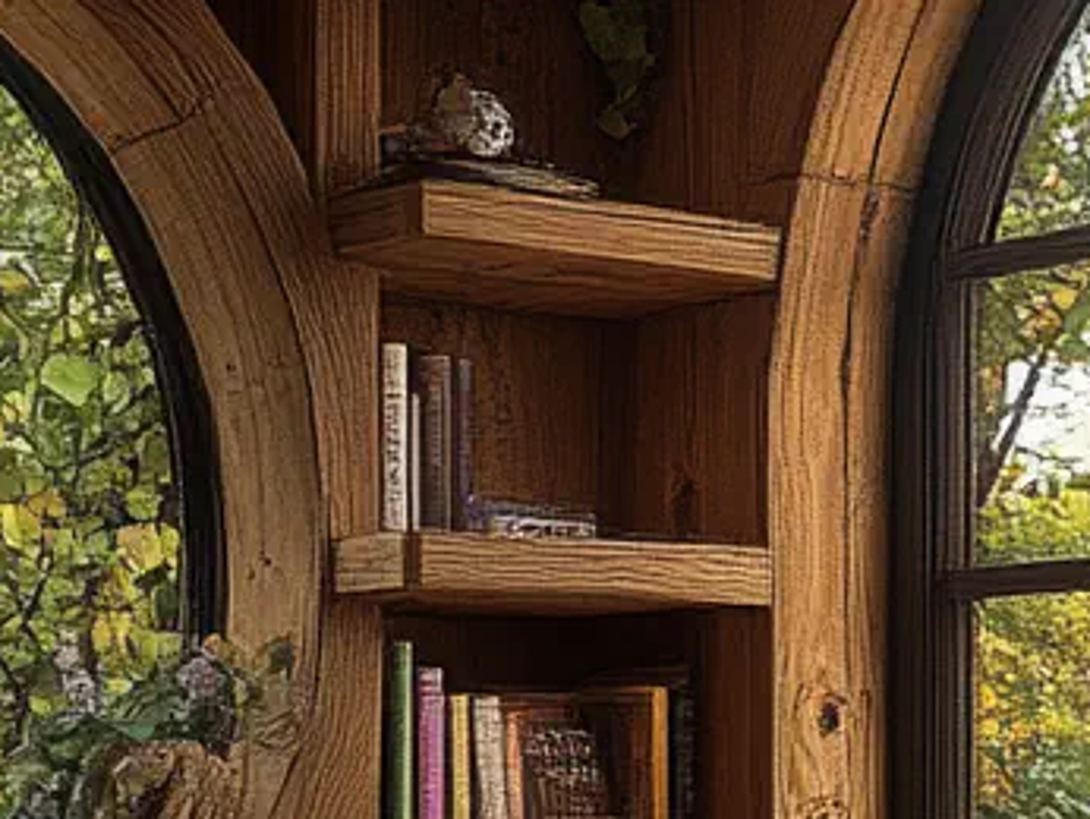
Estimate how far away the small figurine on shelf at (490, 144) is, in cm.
414.8
